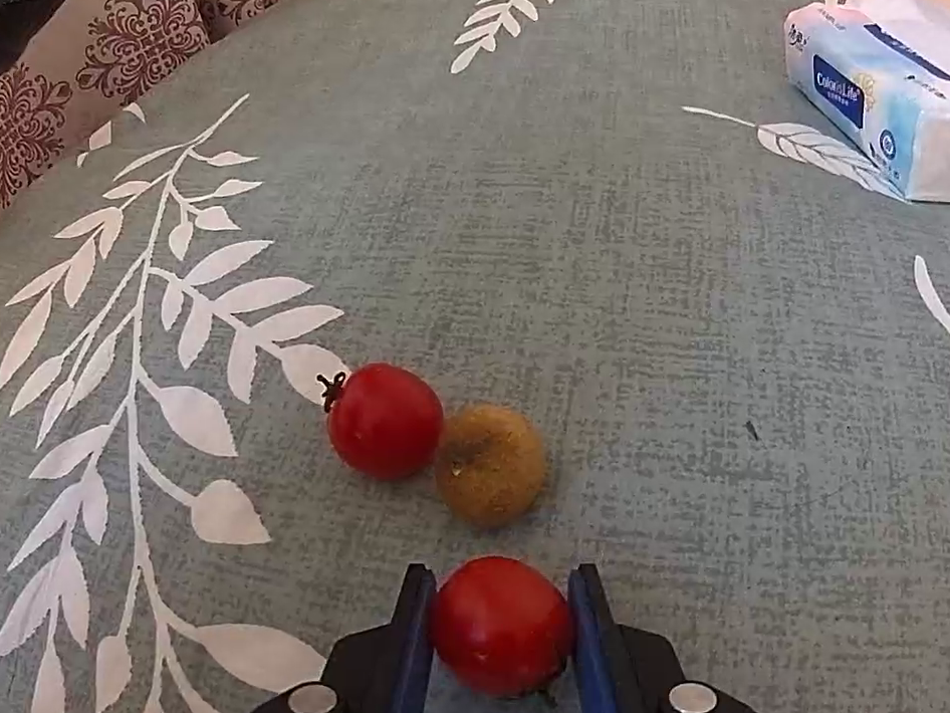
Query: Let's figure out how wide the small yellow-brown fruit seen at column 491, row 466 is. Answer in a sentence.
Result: The real-world width of the small yellow-brown fruit seen at column 491, row 466 is close to 26 mm.
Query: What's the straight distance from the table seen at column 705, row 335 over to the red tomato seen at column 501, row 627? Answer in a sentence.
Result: Taking depth into account, the table seen at column 705, row 335 and the red tomato seen at column 501, row 627 are 109 mm apart.
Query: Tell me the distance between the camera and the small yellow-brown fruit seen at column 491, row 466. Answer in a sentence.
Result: The image puts the small yellow-brown fruit seen at column 491, row 466 at a depth of 134 mm.
